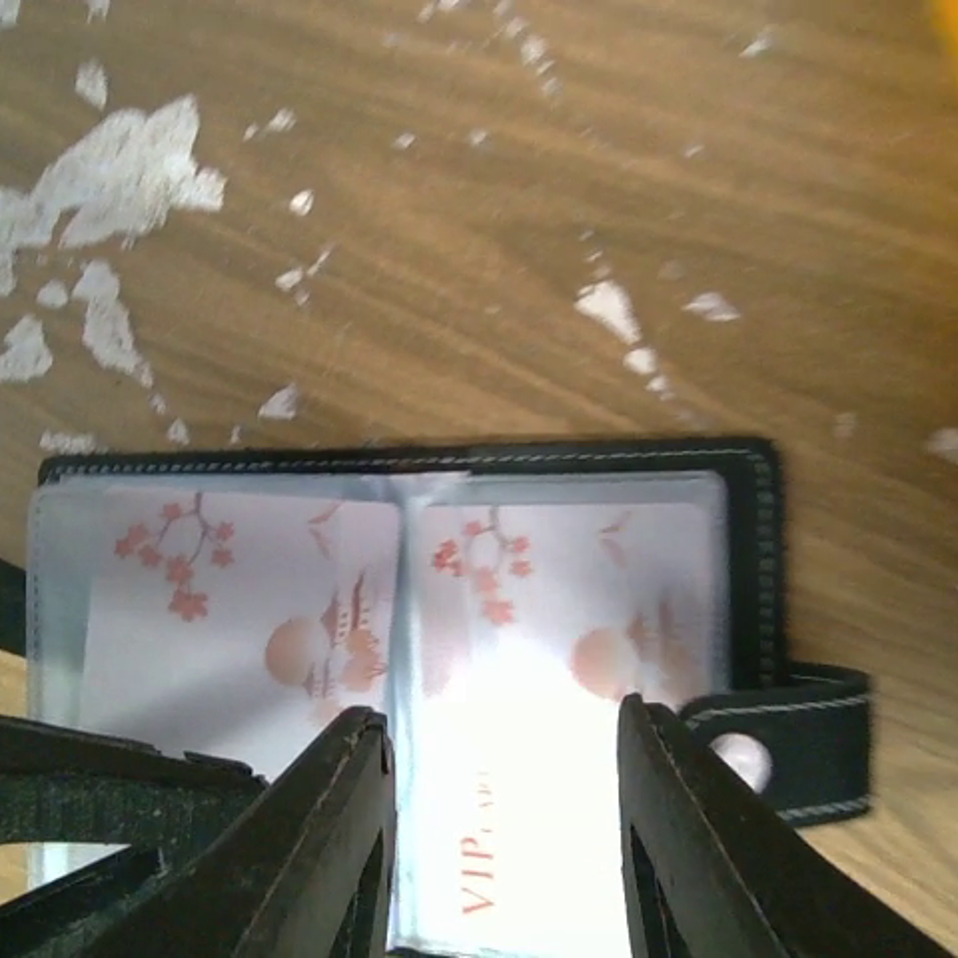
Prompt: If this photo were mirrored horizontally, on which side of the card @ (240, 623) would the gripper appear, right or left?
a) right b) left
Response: b

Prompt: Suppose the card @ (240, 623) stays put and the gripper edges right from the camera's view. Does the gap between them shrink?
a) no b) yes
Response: a

